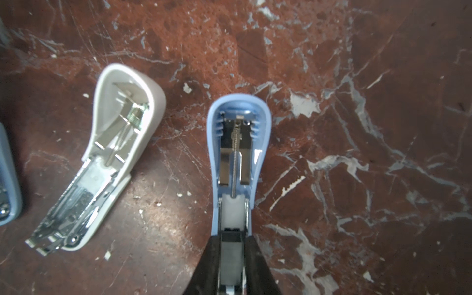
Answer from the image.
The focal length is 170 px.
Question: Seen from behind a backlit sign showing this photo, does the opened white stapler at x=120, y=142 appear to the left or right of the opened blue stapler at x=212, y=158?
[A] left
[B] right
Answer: [B]

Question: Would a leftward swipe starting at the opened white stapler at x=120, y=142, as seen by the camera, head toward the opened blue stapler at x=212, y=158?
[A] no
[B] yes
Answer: [A]

